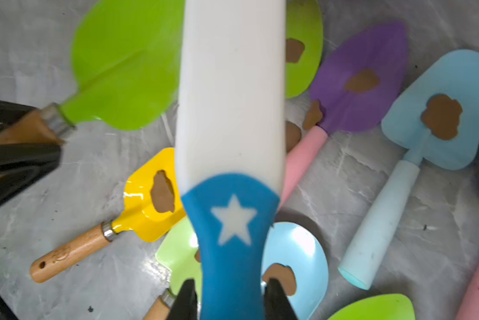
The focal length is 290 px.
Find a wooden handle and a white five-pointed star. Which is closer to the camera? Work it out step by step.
Wooden handle: pixel (92, 242), depth ≈ 29.2 cm
White five-pointed star: pixel (233, 215), depth ≈ 8.0 cm
Depths: 8.0 < 29.2
Closer: white five-pointed star
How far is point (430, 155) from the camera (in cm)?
24.7
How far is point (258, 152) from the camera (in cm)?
8.8
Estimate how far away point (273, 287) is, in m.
0.088
